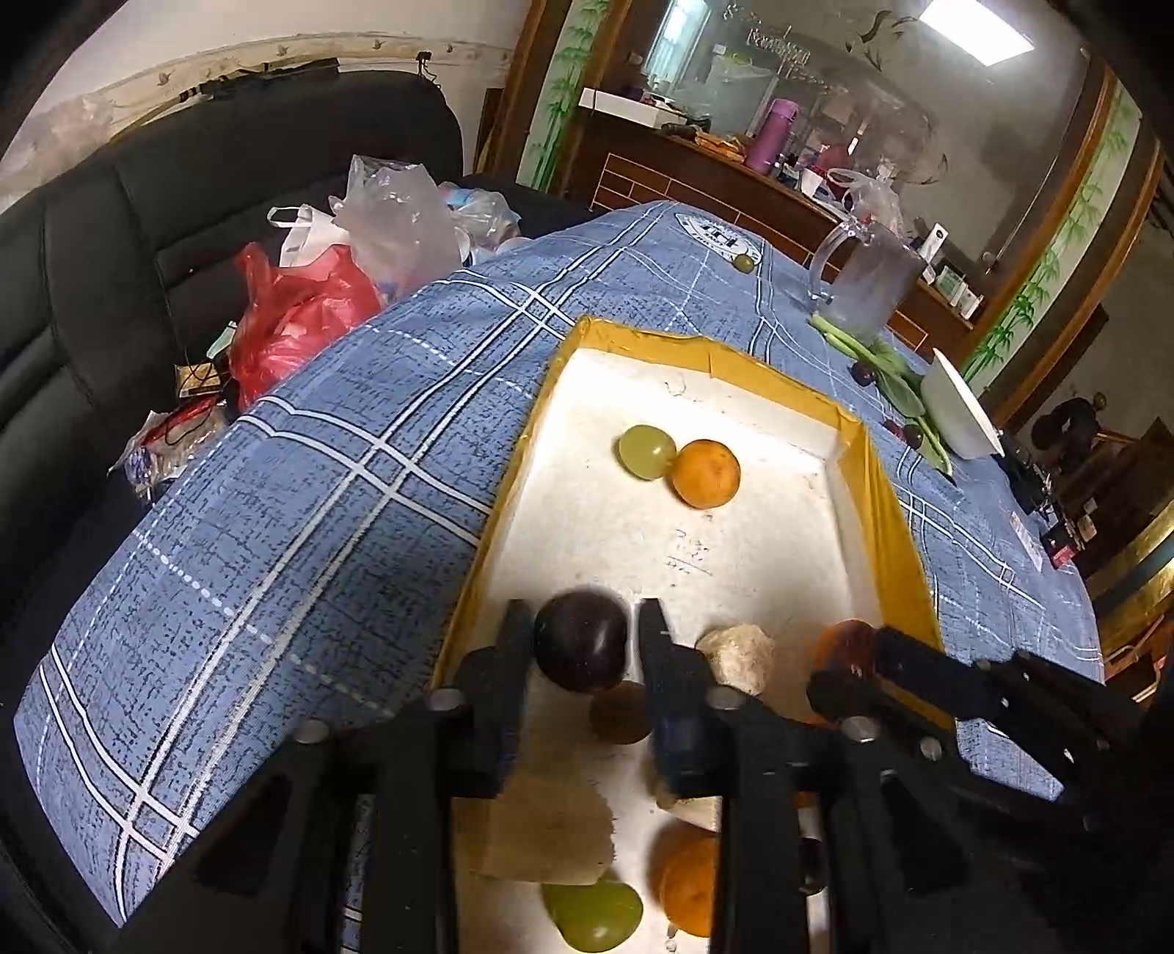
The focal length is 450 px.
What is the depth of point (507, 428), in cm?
19.7
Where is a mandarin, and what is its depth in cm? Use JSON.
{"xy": [706, 473], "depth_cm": 19.2}
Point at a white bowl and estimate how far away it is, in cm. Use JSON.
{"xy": [960, 412], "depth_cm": 34.5}
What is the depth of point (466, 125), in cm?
107.0
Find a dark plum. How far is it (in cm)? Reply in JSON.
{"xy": [581, 648], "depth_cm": 12.8}
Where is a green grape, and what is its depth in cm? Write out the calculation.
Position in the image: (646, 454)
Endpoints: (621, 435), (670, 467)
Size in pixels = sqrt((670 - 621)^2 + (467 - 435)^2) = 59 px
Actual size: about 2.7 cm
Depth = focal length * actual size / size in pixels = 450 * 2.7 / 59 = 20.6 cm
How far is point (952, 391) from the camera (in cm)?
34.6
